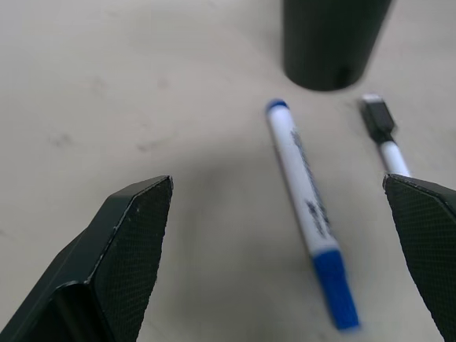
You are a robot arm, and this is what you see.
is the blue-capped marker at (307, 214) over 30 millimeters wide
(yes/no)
no
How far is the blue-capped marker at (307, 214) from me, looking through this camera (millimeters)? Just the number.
143
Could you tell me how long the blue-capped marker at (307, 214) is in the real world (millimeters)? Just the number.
121
